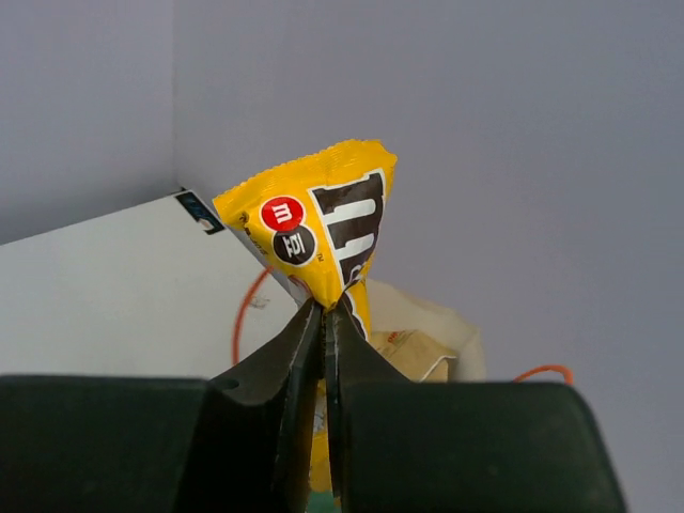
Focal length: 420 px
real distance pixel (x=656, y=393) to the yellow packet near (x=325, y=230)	0.36 metres
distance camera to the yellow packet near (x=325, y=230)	0.13 metres
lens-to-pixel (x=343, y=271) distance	0.13 metres
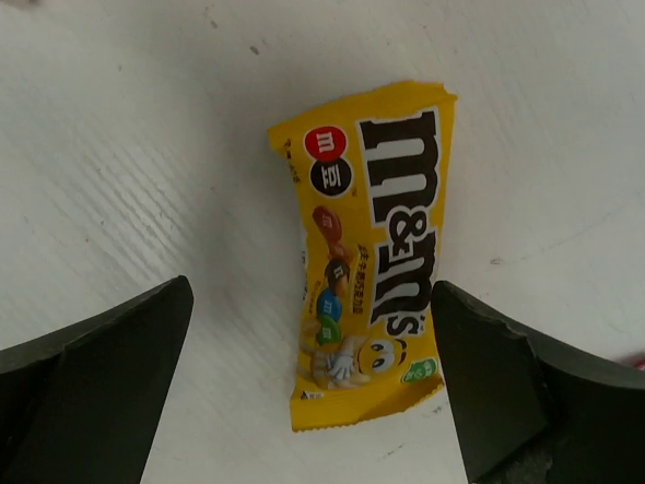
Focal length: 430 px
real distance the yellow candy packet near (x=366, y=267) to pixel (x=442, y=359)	0.04 metres
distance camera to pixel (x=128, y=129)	0.15 metres
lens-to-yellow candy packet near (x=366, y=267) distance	0.14 metres
